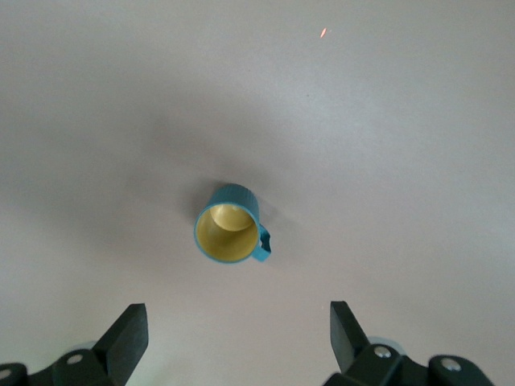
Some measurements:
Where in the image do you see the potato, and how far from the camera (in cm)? I can't see the potato here.
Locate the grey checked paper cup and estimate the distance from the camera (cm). I can't see the grey checked paper cup here.
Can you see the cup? Yes.
